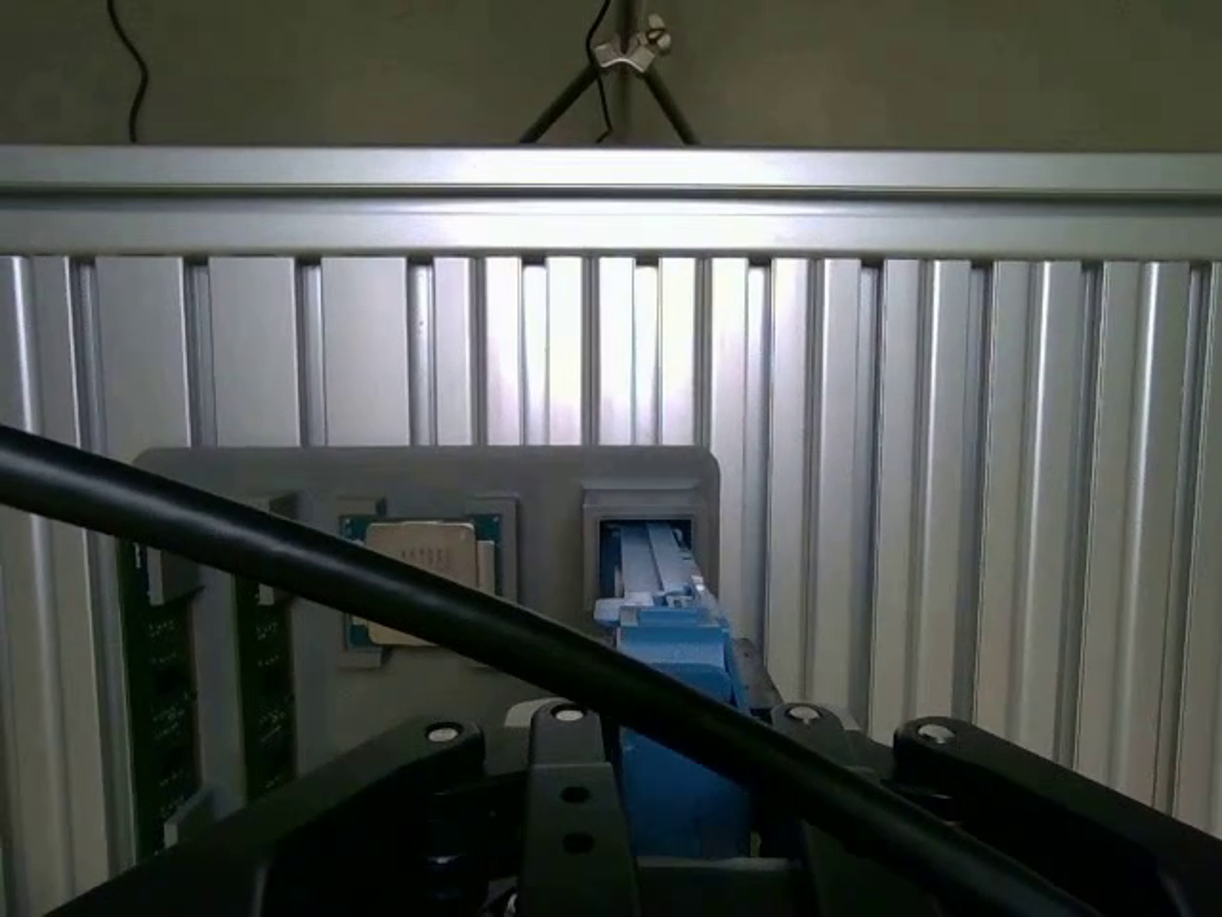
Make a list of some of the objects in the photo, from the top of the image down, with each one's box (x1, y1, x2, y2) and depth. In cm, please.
black tripod: [519, 15, 699, 145]; 71.5 cm
green RAM module: [118, 543, 200, 860]; 25.4 cm

